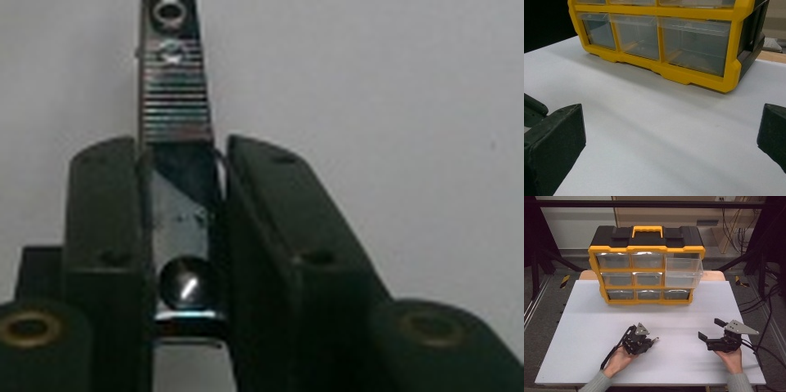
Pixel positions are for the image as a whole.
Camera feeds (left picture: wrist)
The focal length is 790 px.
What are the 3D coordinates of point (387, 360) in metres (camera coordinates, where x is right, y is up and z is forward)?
(0.010, -0.014, 0.071)

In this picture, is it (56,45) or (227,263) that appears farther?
(56,45)

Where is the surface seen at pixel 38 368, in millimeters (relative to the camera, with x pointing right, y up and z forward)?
(-19, -15, 65)

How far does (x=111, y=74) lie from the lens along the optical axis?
13.4 centimetres

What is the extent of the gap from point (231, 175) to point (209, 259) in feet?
0.035

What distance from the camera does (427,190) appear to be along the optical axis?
14.4cm

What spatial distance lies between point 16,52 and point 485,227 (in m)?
0.085

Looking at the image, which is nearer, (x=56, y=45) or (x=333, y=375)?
(x=333, y=375)

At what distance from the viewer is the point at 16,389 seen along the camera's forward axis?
6.2 centimetres

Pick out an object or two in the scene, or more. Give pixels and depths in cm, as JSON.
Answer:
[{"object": "small metal nail clipper", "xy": [176, 161], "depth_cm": 9.7}]

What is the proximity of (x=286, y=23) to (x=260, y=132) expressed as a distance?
0.076 ft

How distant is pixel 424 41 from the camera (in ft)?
0.508

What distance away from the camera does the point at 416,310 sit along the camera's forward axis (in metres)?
0.078

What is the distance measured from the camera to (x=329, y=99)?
0.474 feet

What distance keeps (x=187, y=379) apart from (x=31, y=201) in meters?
0.037

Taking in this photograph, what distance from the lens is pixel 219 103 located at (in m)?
0.138

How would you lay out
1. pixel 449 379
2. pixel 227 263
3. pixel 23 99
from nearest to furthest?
pixel 449 379 → pixel 227 263 → pixel 23 99

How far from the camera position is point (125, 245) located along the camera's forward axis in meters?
0.080
